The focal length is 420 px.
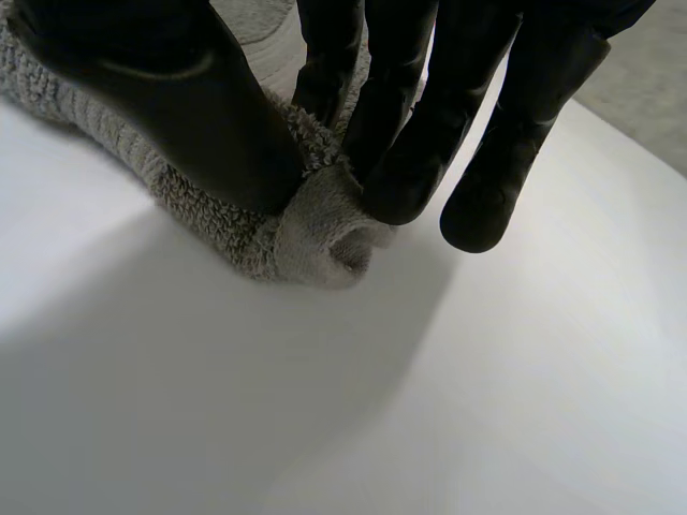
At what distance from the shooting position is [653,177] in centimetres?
47.5

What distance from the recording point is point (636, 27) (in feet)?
1.572

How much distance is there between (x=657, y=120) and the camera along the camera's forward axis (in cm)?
51.5

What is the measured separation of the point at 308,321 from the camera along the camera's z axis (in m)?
0.231

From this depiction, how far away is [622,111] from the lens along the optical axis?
0.525m

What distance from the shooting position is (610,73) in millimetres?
511
